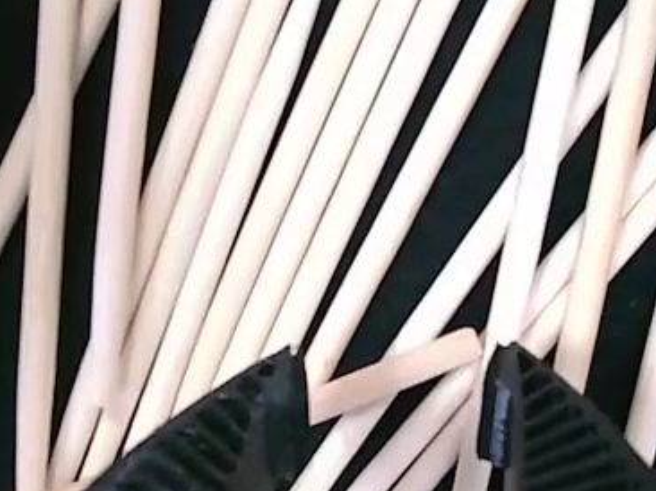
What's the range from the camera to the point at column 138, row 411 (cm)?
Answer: 14.8 centimetres
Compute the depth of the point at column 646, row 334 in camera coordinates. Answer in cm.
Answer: 14.2 centimetres
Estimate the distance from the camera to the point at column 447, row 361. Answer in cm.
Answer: 14.4 centimetres
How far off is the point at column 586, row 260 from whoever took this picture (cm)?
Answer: 13.9 centimetres
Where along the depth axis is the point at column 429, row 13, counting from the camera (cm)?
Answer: 13.2 centimetres
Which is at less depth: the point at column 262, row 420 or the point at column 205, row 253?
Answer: the point at column 262, row 420
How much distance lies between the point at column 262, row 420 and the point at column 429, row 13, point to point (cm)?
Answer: 6.9 centimetres
